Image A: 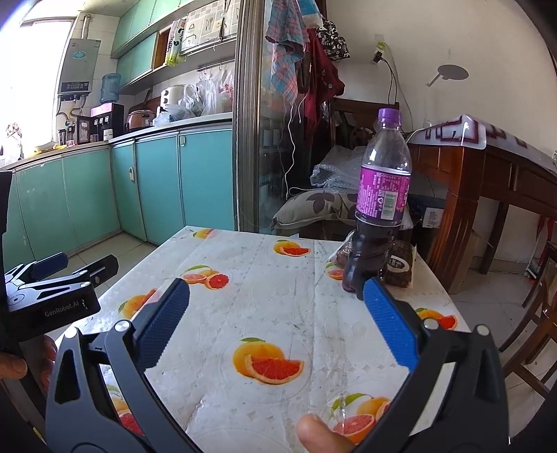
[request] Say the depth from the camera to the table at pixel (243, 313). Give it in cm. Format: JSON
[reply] {"answer_cm": 24.4}
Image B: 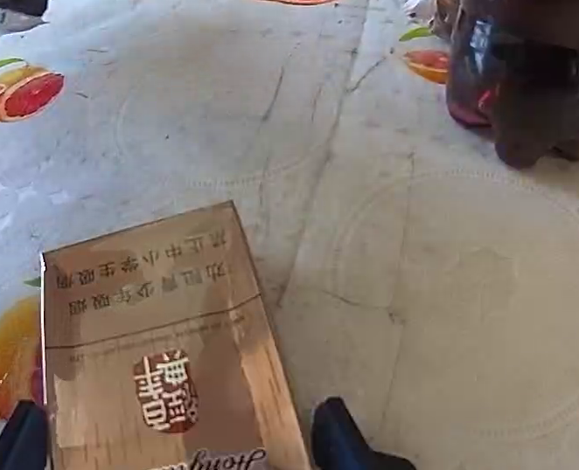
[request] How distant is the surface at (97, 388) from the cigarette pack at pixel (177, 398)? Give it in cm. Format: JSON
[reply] {"answer_cm": 1.8}
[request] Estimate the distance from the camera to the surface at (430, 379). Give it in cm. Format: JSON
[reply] {"answer_cm": 13.2}
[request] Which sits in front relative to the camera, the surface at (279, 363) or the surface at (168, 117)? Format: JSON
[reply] {"answer": "surface at (279, 363)"}
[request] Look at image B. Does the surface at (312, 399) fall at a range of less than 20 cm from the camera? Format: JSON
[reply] {"answer": true}
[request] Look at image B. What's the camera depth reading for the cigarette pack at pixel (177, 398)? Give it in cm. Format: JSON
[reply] {"answer_cm": 10.6}
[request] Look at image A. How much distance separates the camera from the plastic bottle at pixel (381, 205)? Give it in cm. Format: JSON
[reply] {"answer_cm": 21.9}
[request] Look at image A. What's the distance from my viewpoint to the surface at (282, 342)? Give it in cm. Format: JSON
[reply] {"answer_cm": 20.4}
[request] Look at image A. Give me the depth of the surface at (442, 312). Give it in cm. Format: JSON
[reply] {"answer_cm": 21.8}
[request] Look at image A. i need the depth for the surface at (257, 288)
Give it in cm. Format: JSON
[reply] {"answer_cm": 29.4}
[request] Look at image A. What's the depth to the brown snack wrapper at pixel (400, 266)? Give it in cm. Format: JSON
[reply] {"answer_cm": 29.2}
